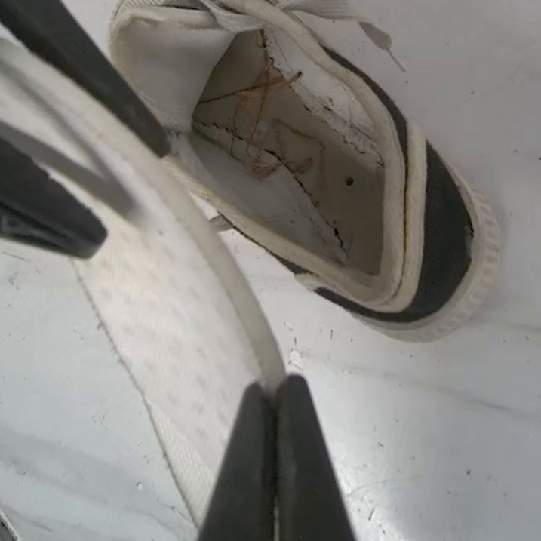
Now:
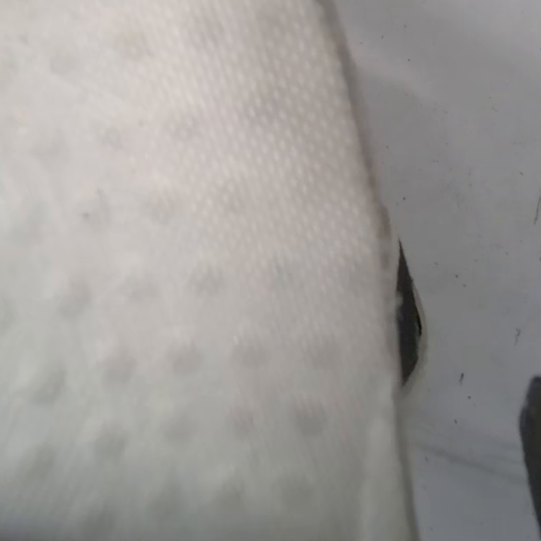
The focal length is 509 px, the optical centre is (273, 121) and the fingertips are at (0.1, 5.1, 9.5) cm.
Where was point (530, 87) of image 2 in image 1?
out of view
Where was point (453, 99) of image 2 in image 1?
out of view
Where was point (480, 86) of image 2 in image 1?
out of view
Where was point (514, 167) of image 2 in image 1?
out of view
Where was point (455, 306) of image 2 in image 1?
[539, 191]
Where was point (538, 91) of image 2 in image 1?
out of view
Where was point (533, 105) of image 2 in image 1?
out of view
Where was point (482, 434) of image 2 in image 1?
out of view
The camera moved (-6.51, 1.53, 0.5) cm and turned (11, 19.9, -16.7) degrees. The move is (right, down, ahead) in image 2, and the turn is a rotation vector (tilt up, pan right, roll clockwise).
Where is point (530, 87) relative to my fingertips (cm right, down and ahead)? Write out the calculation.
Same point in image 1: out of view, so can't triangulate
Depth ≈ 28.6 cm
Right of the camera = (x − centre x) × depth ÷ focal length = (530 − 273) × 28.6 ÷ 509 = 14.4 cm
Down from the camera = (y − centre y) × depth ÷ focal length = (87 − 121) × 28.6 ÷ 509 = -1.9 cm
Offset = (right, down, depth) − fingertips = (14.4, -1.9, 28.6) − (0.1, 5.1, 9.5) = (14.3, -7.0, 19.1) cm
Between the fingers? no
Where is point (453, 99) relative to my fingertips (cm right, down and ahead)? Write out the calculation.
Same point in image 1: out of view, so can't triangulate
Depth ≈ 28.2 cm
Right of the camera = (x − centre x) × depth ÷ focal length = (453 − 273) × 28.2 ÷ 509 = 10.0 cm
Down from the camera = (y − centre y) × depth ÷ focal length = (99 − 121) × 28.2 ÷ 509 = -1.2 cm
Offset = (right, down, depth) − fingertips = (10.0, -1.2, 28.2) − (0.1, 5.1, 9.5) = (9.9, -6.3, 18.7) cm
Between the fingers? no
